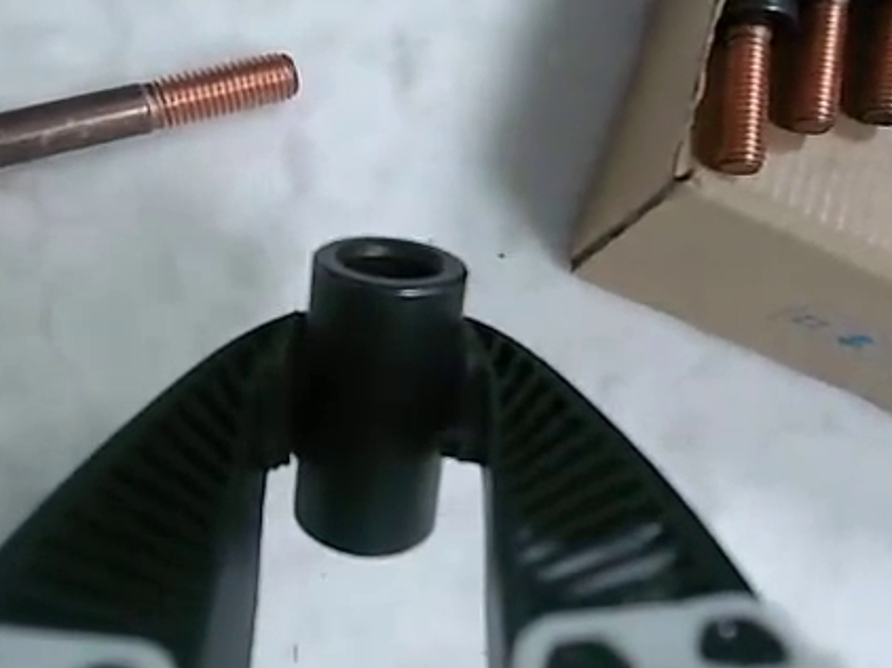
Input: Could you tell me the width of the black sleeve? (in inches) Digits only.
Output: 1.0
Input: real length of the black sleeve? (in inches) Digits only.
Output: 1.7
